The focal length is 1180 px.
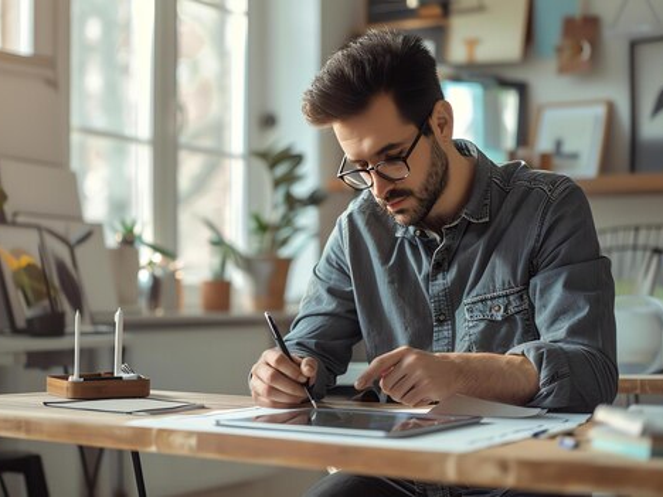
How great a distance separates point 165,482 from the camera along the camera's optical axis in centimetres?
365

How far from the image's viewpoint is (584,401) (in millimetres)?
1789

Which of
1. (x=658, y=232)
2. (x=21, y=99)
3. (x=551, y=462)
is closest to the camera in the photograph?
(x=551, y=462)

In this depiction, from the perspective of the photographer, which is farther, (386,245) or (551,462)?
(386,245)

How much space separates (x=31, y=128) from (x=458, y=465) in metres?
2.37

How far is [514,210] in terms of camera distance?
210 centimetres

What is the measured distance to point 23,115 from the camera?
3290 mm

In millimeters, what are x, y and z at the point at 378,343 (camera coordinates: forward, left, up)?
(2223, -90, -179)

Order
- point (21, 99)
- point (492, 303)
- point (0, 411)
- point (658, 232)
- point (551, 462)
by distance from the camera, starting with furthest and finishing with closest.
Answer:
point (658, 232) → point (21, 99) → point (492, 303) → point (0, 411) → point (551, 462)

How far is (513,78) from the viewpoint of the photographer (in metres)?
4.66

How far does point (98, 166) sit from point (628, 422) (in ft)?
9.53

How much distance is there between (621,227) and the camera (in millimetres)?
4393

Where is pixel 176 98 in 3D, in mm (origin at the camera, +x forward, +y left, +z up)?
(4243, 559, 542)

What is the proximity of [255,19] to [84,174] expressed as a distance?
4.14 ft

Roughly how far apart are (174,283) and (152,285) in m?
0.15

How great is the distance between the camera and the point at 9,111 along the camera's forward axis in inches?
128

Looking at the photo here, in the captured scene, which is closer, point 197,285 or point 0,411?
point 0,411

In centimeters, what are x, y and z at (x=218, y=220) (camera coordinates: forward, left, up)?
(452, 43, 11)

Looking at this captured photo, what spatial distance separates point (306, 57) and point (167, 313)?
1391 millimetres

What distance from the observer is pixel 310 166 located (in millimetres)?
4707

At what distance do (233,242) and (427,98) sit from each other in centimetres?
252

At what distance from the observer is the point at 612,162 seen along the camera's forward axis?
14.6ft

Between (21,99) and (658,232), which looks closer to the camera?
(21,99)
